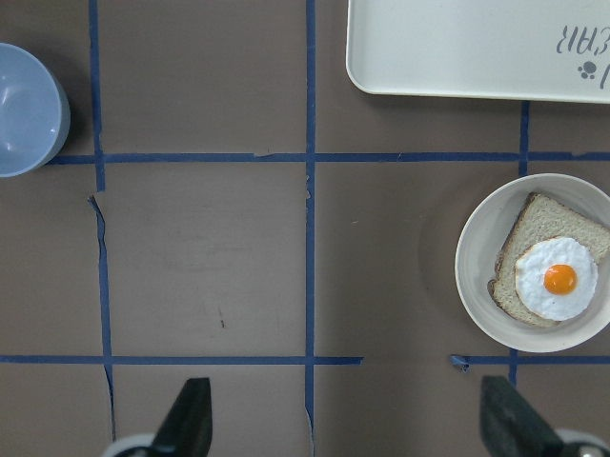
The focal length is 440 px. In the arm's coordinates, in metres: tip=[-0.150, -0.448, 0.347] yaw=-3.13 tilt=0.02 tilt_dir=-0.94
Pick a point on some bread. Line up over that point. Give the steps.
Bread: at (543, 219)
Where the gripper would land: (322, 252)
Gap right in the picture ≈ 0.244 m
Gap up in the picture ≈ 0.037 m
Picture right, in the arm's axes = (cos(yaw), sin(yaw)) = (cos(-3.13), sin(-3.13)) = (-1.000, -0.012)
Picture up, in the arm's axes = (-sin(yaw), cos(yaw)) = (0.012, -1.000)
Move = gap right × picture right + gap up × picture up = 0.244 × (-1.000, -0.012) + 0.037 × (0.012, -1.000) = (-0.244, -0.040) m
New position = tip + move = (-0.150, -0.448) + (-0.244, -0.040) = (-0.394, -0.488) m
Distance to move = √((-0.244)² + (-0.040)²) = 0.247 m
Already lined up (within 0.02 m)? 0.247 ≥ 0.02, so no
